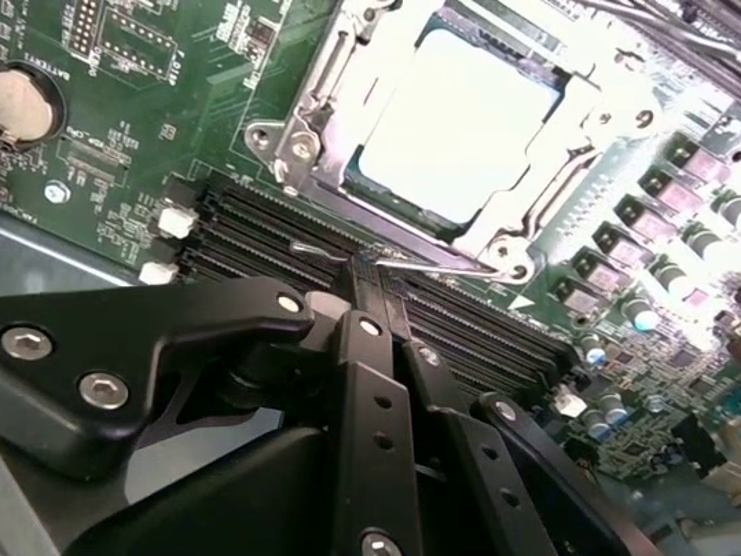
**Teleop here, how wide is the cpu seen at [463, 116] so I can set the jaws?**
roughly 4.1cm

**How far back from the lens is the coin battery seen at [17, 103]?**
roughly 15.4cm

